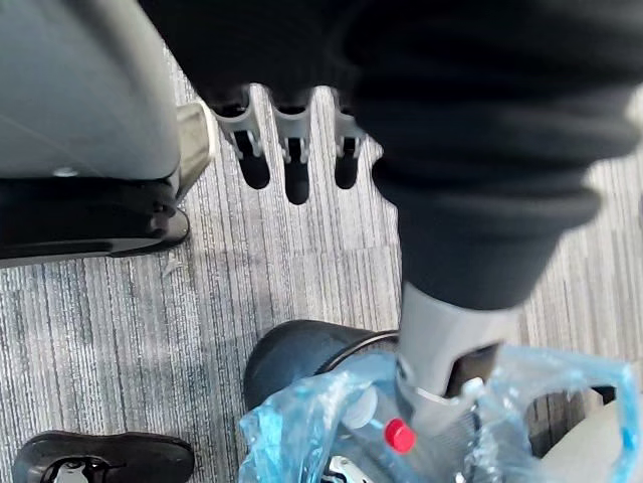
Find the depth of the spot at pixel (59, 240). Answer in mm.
135 mm.

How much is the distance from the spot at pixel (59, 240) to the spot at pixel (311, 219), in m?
0.392 m.

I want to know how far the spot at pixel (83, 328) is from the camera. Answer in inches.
15.3 in.

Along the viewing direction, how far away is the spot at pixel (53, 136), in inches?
4.0 in.

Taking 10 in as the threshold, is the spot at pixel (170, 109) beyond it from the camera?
No.

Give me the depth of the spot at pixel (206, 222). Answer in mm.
447 mm.

